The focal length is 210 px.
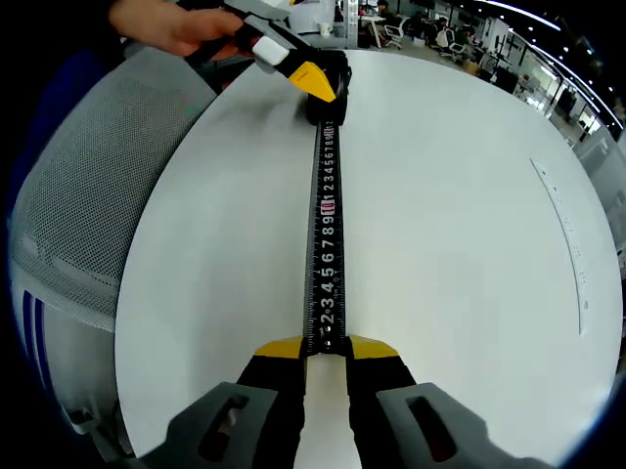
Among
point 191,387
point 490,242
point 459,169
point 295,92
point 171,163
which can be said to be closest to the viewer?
point 191,387

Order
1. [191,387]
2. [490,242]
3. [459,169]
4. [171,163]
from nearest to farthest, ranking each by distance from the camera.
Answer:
1. [191,387]
2. [490,242]
3. [459,169]
4. [171,163]

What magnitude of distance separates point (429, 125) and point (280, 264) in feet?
0.83

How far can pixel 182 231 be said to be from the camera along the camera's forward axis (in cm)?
17.0

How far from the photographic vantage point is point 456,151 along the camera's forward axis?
196mm

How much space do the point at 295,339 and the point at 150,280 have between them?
0.537 feet

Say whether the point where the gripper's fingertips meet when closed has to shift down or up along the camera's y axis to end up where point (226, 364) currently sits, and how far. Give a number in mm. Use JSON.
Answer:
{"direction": "down", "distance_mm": 30}

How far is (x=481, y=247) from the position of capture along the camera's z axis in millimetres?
146

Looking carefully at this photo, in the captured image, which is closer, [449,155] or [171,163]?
[449,155]

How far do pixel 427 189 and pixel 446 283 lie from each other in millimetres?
89

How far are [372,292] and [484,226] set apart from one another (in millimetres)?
132

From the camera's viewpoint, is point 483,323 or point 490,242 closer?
point 483,323

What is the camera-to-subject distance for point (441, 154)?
0.19 meters

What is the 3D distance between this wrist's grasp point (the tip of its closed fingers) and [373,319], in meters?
0.03

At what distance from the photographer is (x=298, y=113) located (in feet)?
0.77

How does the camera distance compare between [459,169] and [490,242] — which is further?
[459,169]

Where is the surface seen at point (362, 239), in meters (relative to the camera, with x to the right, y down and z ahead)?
(0.031, 0.000, 0.156)

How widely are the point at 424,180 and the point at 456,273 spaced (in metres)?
0.09

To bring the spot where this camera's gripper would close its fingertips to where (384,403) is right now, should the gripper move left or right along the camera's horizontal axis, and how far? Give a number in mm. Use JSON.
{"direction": "right", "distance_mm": 17}

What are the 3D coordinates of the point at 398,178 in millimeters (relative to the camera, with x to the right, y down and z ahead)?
(73, -58, 179)

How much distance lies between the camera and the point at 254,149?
207 mm

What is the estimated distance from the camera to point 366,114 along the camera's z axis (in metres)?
0.23

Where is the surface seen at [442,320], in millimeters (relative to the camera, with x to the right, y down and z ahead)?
(89, 60, 126)

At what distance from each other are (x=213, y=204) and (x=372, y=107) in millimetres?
231

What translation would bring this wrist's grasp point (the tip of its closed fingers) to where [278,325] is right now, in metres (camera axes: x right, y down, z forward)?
(-0.033, -0.002, 0.007)

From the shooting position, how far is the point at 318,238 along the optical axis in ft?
0.45

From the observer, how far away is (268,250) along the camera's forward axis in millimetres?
156
